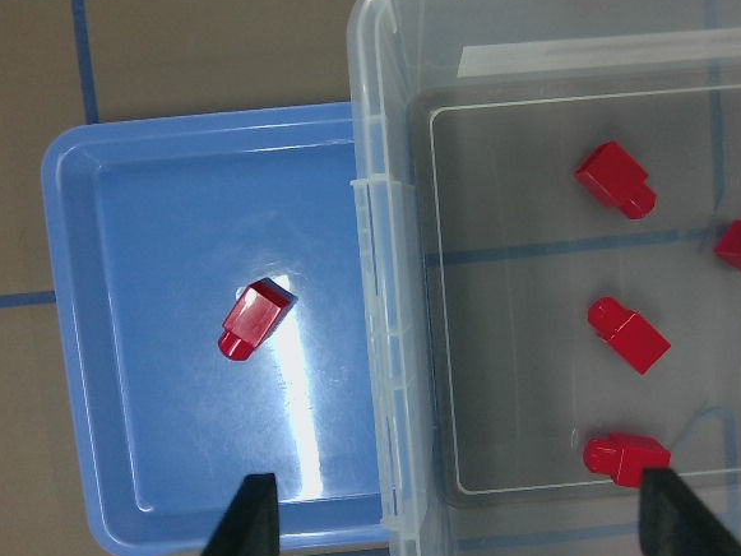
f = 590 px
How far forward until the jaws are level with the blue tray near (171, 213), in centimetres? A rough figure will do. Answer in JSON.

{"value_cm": 31}

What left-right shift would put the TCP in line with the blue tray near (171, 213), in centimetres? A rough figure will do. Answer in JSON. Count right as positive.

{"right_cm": -20}

